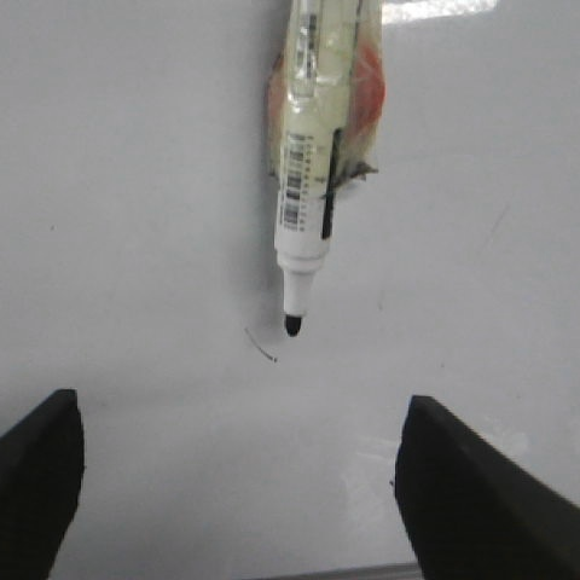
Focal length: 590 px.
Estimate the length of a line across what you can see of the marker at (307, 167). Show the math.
Actual size ≈ 2.5 cm
Opposite edges: (272, 167), (369, 167)
Size in pixels = 369 − 272 = 97 px
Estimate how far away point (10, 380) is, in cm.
18.7
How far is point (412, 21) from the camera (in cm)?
15.4
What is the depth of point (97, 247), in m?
0.173
